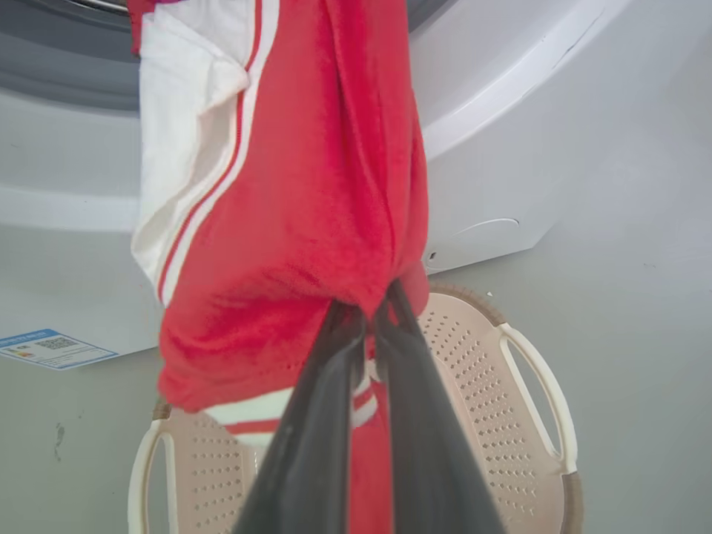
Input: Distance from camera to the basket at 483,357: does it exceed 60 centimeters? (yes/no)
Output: No.
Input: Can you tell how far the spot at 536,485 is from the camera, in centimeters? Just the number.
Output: 31.1
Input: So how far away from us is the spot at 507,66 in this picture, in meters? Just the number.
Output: 0.216
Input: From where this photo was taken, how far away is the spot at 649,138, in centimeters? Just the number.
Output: 61.9
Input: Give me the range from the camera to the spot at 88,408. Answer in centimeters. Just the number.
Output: 44.9
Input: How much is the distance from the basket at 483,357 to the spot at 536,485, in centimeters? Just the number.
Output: 11.7
